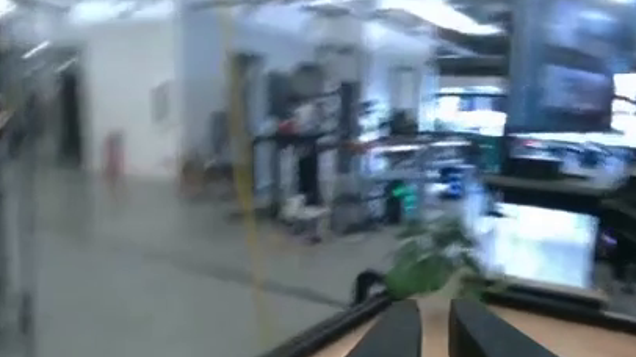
The depth of the surface at (572, 332) is 0.62 metres.
Comparing how far the surface at (3, 226) and the surface at (204, 5) are from the camera, the farther is the surface at (204, 5).
In camera coordinates, the surface at (542, 173) has a depth of 1.18 metres.
The picture puts the surface at (88, 25) at a depth of 4.41 metres.
The surface at (152, 60) lies at roughly 4.43 metres from the camera.
The distance from the surface at (204, 5) to the surface at (433, 97) is 2.02 metres.
The estimated distance from the surface at (542, 173) to the surface at (572, 332) is 0.64 metres.
